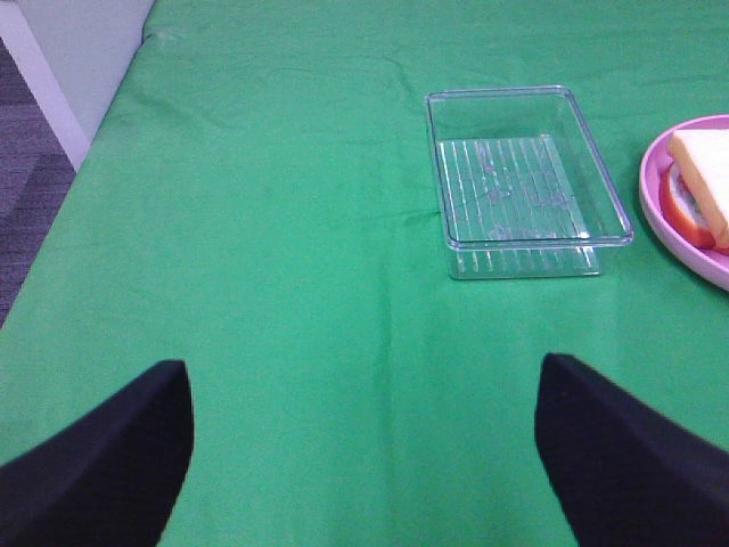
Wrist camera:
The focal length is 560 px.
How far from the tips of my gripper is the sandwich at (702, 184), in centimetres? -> 41.8
